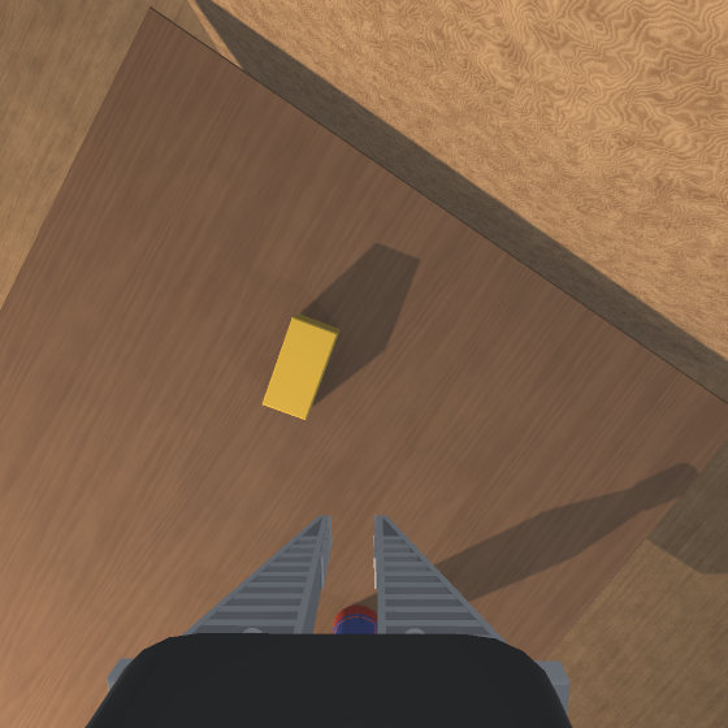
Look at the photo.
Question: Pixel (716,633) — depth?
A) 142.4 cm
B) 266.2 cm
C) 76.2 cm
D) 40.7 cm
Answer: A) 142.4 cm

Question: Pick the nearer of the block at (300,365) and pixel (661,683).
A) pixel (661,683)
B) the block at (300,365)
Answer: B) the block at (300,365)

Question: depth from camera for pixel (40,260)
A) 22.7 cm
B) 46.7 cm
C) 196.4 cm
D) 95.7 cm
Answer: B) 46.7 cm

Question: Check if pixel (135,402) is closer to camera than pixel (92,66).
A) Yes
B) No
Answer: A) Yes

Question: Tell me how far into the scene pixel (85,154) sits, measured from the camera.
A) 85.8 cm
B) 44.8 cm
C) 23.4 cm
Answer: B) 44.8 cm

